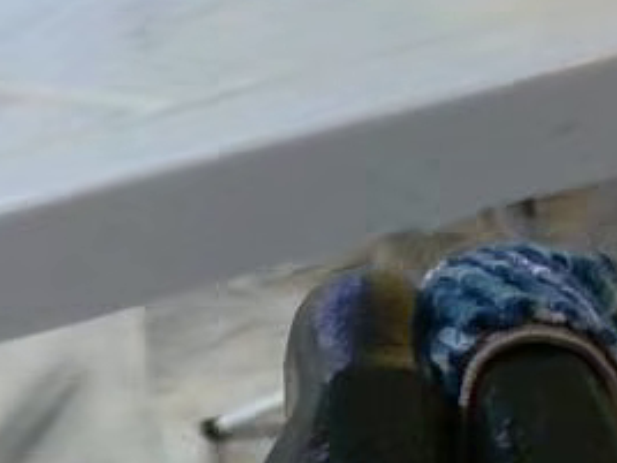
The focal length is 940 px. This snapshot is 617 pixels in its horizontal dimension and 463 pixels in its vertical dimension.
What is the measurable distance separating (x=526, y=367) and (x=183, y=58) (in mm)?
221

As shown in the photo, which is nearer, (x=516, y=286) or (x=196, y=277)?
(x=516, y=286)

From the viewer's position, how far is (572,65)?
234mm

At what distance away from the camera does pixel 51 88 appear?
27.7 centimetres

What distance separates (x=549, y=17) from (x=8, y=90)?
0.157m

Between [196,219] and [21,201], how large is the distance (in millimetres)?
42

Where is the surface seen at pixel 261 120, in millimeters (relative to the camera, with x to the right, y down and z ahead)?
(-11, -28, 239)

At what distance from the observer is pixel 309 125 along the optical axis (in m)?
0.233

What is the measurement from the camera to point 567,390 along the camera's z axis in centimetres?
6.9

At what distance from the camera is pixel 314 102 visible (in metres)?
0.240

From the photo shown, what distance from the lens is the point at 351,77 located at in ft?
0.814

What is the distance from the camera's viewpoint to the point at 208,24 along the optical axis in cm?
29.6

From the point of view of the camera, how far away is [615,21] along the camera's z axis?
0.245m

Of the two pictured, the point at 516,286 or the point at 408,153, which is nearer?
the point at 516,286

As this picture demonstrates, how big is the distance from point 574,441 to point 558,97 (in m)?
0.186

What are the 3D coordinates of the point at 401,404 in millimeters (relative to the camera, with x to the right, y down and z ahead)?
(7, 13, 68)

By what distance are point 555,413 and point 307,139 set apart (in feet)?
0.563

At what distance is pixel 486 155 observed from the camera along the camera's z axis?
24.4cm

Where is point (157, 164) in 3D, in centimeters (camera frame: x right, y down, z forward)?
(-3.6, -1.6, 23.2)
